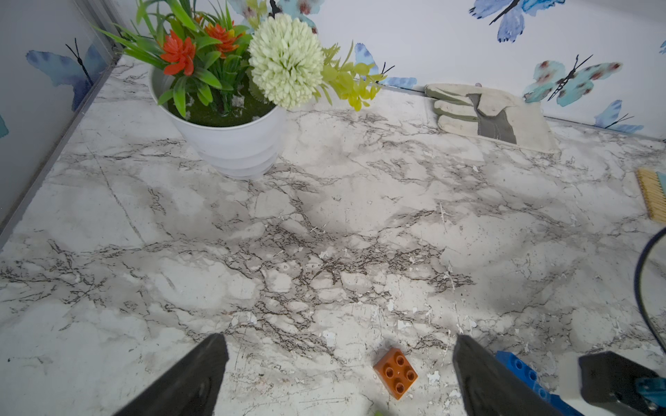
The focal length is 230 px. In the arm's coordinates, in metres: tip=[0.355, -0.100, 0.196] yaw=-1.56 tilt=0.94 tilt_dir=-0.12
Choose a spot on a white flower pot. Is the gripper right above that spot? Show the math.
White flower pot: at (241, 149)
Spot straight below the gripper: (306, 339)
Offset right in the picture: about -0.081 m
Offset up in the picture: about 0.165 m
Picture right, in the arm's axes = (cos(yaw), sin(yaw)) = (cos(-1.56), sin(-1.56)) = (0.011, -1.000)
Picture up, in the arm's axes = (-sin(yaw), cos(yaw)) = (1.000, 0.011)
Move = offset right * picture right + offset up * picture up = -0.081 * (0.011, -1.000) + 0.165 * (1.000, 0.011) = (0.164, 0.083) m
Goal = tip + move = (0.355, -0.100) + (0.164, 0.083) = (0.519, -0.017) m
Distance to move = sqrt(0.164^2 + 0.083^2) = 0.184 m
Lined up (within 0.02 m)? 0.184 >= 0.02, so no
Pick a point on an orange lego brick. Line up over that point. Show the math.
Orange lego brick: at (399, 376)
Spot straight below the gripper: (306, 339)
Offset right in the picture: about 0.095 m
Offset up in the picture: about -0.032 m
Picture right, in the arm's axes = (cos(yaw), sin(yaw)) = (cos(-1.56), sin(-1.56)) = (0.011, -1.000)
Picture up, in the arm's axes = (-sin(yaw), cos(yaw)) = (1.000, 0.011)
Move = offset right * picture right + offset up * picture up = 0.095 * (0.011, -1.000) + (-0.032) * (1.000, 0.011) = (-0.031, -0.095) m
Goal = tip + move = (0.355, -0.100) + (-0.031, -0.095) = (0.324, -0.195) m
Distance to move = sqrt((-0.031)^2 + (-0.095)^2) = 0.100 m
Lined up before the move (within 0.02 m)? 0.100 >= 0.02, so no
